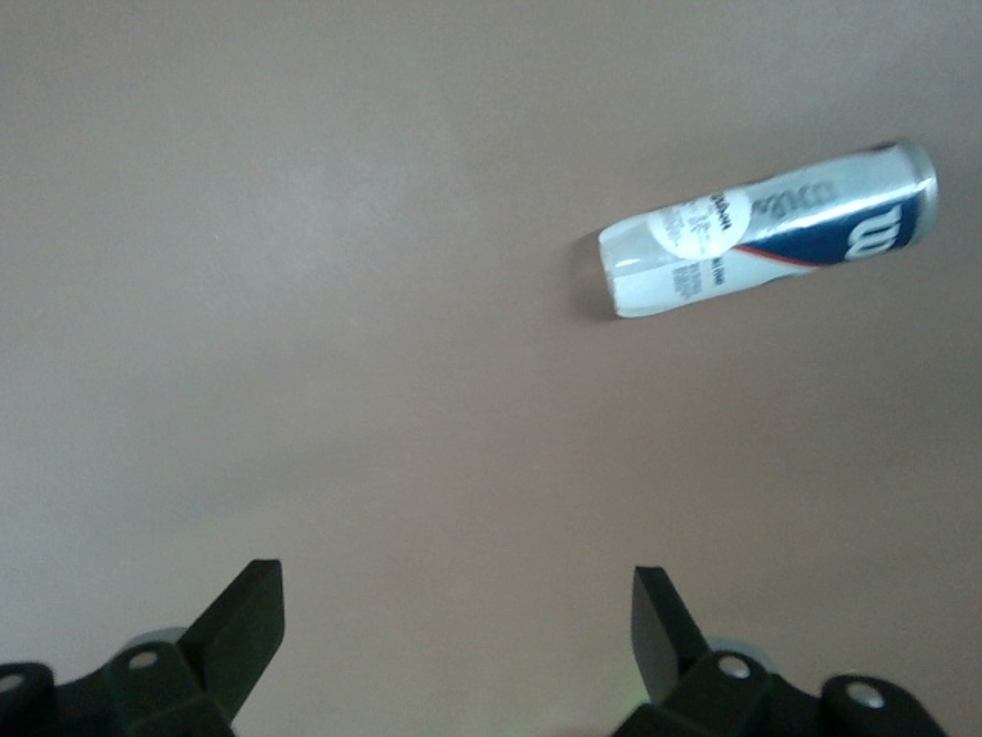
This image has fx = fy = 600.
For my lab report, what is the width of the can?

0.070 m.

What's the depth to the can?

0.395 m.

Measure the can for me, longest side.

0.223 m.

